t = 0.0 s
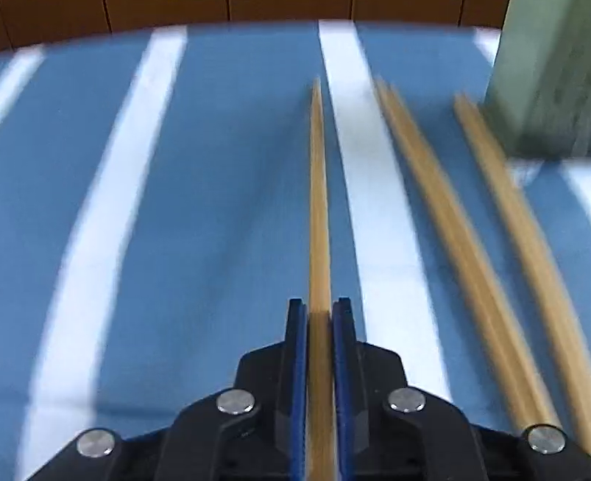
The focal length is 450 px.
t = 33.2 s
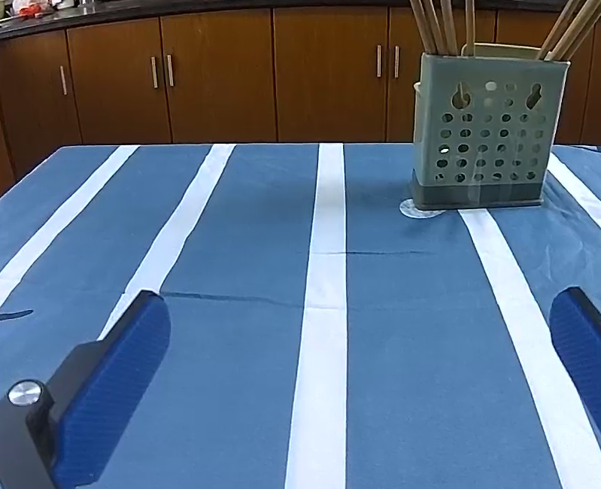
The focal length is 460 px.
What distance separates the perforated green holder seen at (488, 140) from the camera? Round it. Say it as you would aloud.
Thirty-eight centimetres
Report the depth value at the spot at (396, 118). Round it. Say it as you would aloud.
One hundred fifty-five centimetres
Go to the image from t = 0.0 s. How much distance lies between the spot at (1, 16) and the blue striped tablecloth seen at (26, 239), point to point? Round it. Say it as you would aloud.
One hundred forty-three centimetres
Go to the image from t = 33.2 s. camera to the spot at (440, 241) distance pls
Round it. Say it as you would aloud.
Thirty-seven centimetres
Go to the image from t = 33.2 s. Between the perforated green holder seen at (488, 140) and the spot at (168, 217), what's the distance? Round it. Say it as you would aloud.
Thirty centimetres
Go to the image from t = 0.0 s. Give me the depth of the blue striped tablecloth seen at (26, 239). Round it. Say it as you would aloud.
Twenty centimetres
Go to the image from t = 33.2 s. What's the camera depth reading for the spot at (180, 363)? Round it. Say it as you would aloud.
Twenty-seven centimetres
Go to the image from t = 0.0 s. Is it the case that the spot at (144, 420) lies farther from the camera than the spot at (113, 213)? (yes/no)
No
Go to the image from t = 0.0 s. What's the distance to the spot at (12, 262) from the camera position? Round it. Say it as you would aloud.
Nineteen centimetres
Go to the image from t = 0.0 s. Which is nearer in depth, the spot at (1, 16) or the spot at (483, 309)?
The spot at (483, 309)
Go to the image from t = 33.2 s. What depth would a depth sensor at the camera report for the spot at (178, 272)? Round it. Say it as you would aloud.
Thirty-five centimetres
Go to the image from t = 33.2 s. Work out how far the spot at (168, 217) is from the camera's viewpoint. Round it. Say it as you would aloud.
Forty-two centimetres
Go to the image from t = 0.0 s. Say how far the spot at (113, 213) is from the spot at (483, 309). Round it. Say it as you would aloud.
Eighteen centimetres
